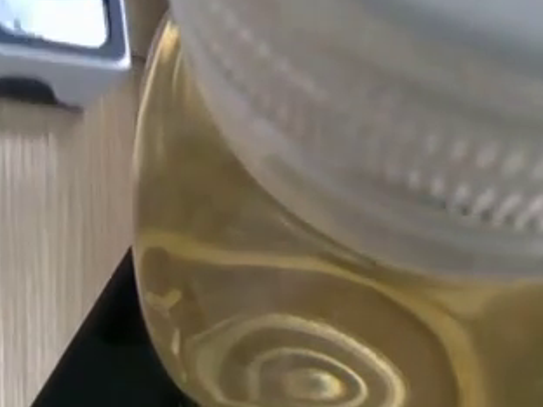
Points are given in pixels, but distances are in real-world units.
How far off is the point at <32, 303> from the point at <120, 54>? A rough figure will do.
17 centimetres
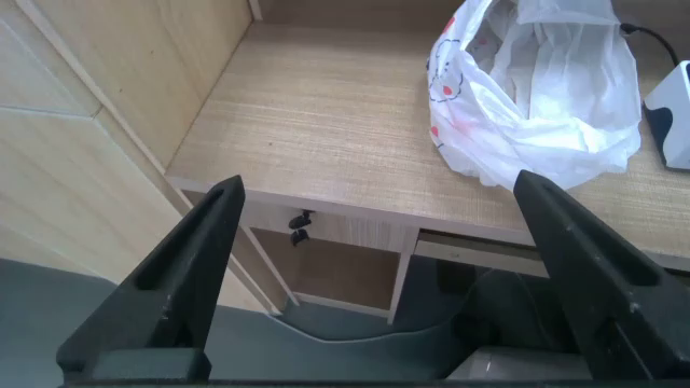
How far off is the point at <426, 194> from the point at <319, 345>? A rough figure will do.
75 centimetres
